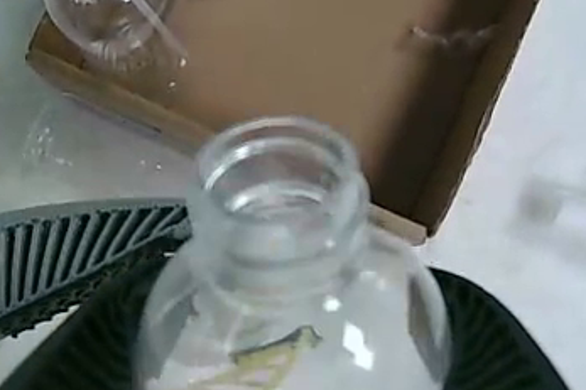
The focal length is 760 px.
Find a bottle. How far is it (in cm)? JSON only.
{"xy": [293, 346], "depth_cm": 11.3}
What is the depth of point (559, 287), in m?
0.304
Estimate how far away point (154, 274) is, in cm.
12.2
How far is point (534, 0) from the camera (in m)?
0.274
